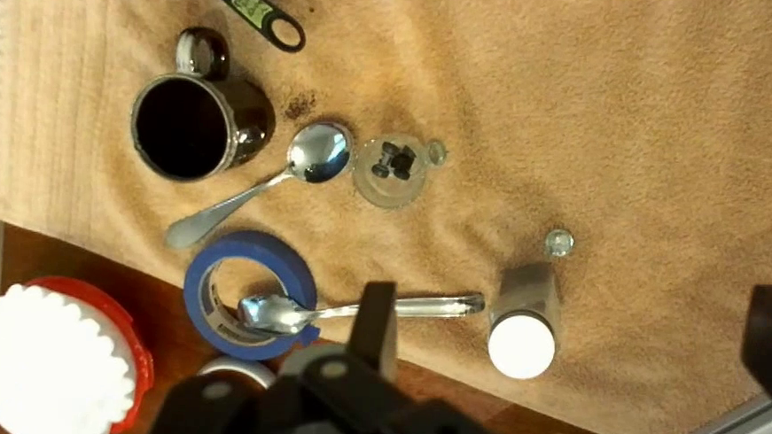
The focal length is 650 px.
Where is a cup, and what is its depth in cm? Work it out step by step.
Pixel: (202, 120)
Edge pixels: (131, 127), (273, 127)
Size in pixels = 273 - 131 = 142 px
Real size: about 9.8 cm
Distance from the camera = focal length * real size / size in pixels = 650 * 9.8 / 142 = 44.9 cm
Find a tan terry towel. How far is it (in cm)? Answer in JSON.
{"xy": [592, 45], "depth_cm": 45.5}
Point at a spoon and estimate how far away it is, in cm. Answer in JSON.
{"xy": [320, 144], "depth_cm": 48.8}
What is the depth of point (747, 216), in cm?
46.8
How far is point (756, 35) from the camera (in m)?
0.434
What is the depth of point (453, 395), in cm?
56.0
